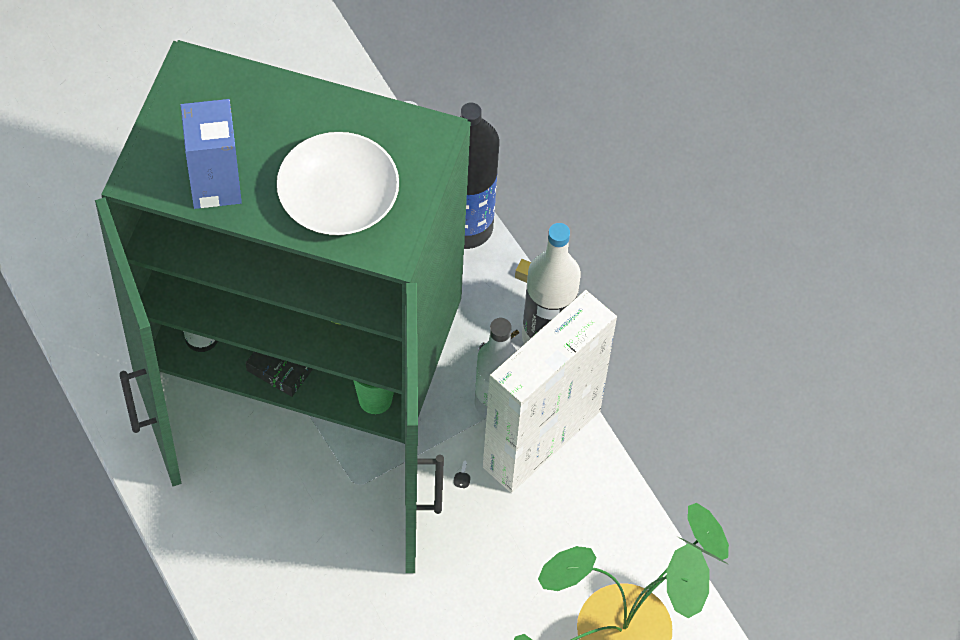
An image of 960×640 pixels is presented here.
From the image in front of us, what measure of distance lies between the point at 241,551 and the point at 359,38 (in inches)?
60.97

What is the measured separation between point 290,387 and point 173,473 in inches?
8.56

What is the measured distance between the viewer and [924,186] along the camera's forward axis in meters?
4.307

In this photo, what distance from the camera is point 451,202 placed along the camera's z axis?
301.2cm

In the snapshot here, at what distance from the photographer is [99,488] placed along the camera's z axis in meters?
3.936

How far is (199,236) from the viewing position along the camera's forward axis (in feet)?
10.028

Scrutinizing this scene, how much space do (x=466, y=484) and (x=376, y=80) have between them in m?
0.734

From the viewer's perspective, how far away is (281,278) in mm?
3028

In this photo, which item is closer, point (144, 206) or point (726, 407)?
point (144, 206)

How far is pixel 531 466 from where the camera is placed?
322.0 cm

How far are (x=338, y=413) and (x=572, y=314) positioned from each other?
1.416 feet

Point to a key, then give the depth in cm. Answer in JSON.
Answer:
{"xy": [462, 477], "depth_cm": 324.2}

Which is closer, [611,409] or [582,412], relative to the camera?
[582,412]

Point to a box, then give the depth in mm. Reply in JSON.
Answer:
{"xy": [211, 153], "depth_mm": 2790}

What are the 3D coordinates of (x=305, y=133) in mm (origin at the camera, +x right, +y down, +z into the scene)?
(-233, -249, 2960)

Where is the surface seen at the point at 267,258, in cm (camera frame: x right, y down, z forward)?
(-29.2, -8.4, 304.3)

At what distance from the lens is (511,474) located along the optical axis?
318.4 centimetres

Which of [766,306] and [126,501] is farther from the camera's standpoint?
[766,306]

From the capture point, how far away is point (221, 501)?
3214mm
